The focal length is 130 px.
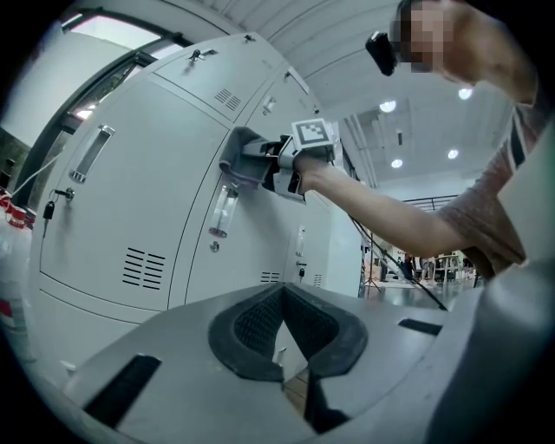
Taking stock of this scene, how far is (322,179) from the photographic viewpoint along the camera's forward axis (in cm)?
23.1

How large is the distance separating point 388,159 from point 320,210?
243.08 inches

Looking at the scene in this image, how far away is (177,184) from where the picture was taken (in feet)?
0.659

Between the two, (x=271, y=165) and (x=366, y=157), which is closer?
(x=271, y=165)

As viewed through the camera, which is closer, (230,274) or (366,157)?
(230,274)

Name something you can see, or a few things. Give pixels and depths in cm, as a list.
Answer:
- cloth [241, 159]: 26.9 cm

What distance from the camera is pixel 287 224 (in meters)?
0.417

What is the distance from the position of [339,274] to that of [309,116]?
91.3 centimetres

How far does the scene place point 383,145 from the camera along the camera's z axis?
3.721m

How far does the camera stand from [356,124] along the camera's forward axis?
343.1 centimetres

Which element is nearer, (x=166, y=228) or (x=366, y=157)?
(x=166, y=228)

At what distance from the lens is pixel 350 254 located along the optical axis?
0.788m

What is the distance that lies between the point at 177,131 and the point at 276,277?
1.417ft

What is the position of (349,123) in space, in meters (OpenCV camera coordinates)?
(2.373, -3.283, 3.474)

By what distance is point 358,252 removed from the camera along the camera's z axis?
915mm

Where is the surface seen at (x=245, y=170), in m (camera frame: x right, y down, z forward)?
(-0.072, -0.110, 0.268)

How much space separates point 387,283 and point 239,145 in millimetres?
5111

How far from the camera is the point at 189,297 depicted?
19.9cm
